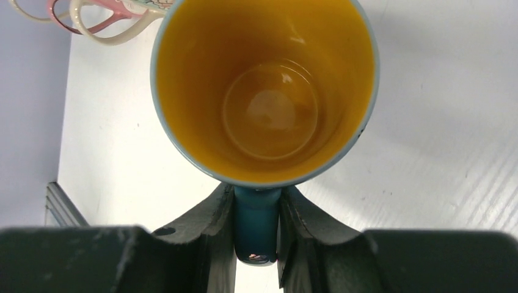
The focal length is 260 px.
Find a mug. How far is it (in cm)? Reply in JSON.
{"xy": [265, 64], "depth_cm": 14.4}
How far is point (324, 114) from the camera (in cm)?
13.4
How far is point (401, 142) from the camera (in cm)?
20.5
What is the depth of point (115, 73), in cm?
44.5
